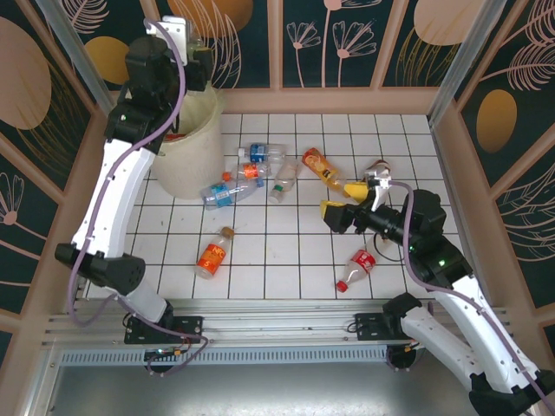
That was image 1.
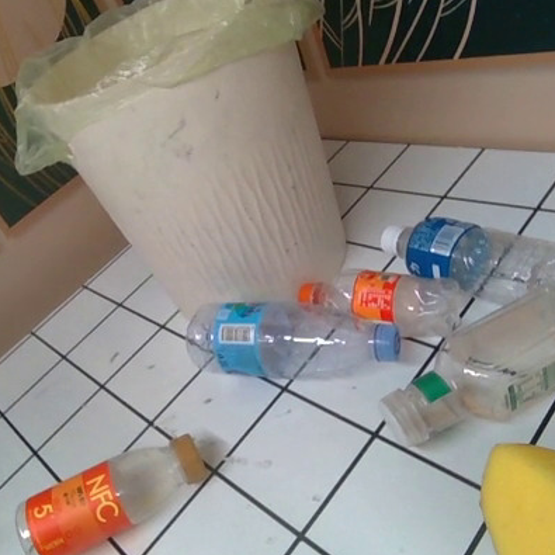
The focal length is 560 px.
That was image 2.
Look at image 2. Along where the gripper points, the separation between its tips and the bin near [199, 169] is 15 inches.
